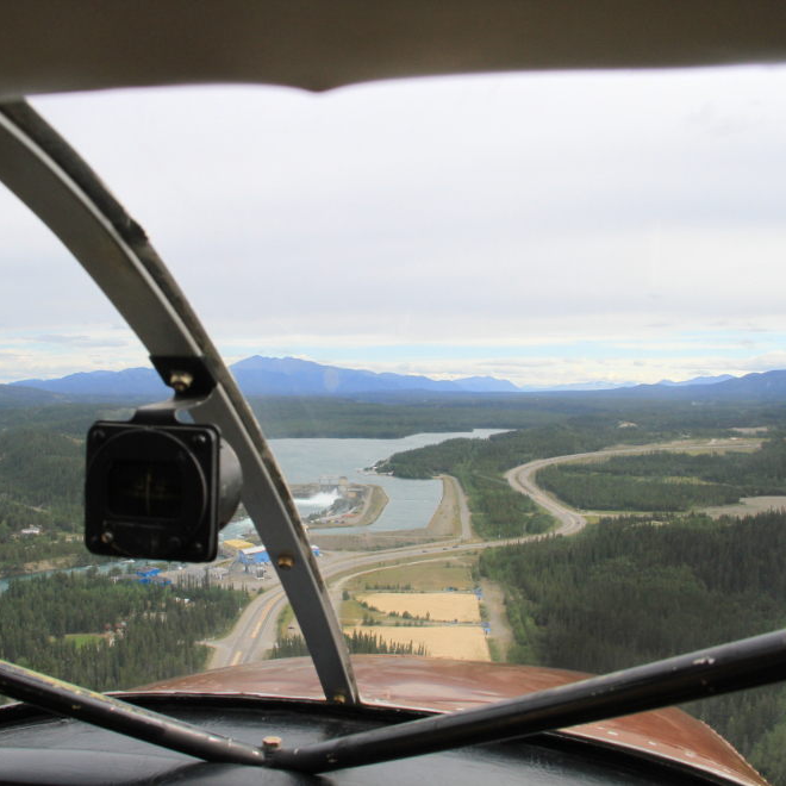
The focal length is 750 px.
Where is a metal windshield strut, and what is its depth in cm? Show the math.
Location: (157, 329)
Edge pixels: (0, 105), (357, 700)
Span in pixels = √((357 − 0)² + (700 − 105)²) = 694 px
Physical span ≈ 48.8 cm
Distance = focal length × physical span ÷ span in pixels = 750 × 48.8 ÷ 694 = 52.7 cm
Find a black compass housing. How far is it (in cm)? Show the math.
Location: (158, 491)
Edge pixels: (85, 493), (239, 487)
Span in pixels = √((239 − 85)² + (493 − 487)²) = 154 px
Physical span ≈ 9.1 cm
Distance = focal length × physical span ÷ span in pixels = 750 × 9.1 ÷ 154 = 44.3 cm
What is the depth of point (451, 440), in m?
0.786
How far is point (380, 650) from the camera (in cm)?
75.2
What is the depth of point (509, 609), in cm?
72.4
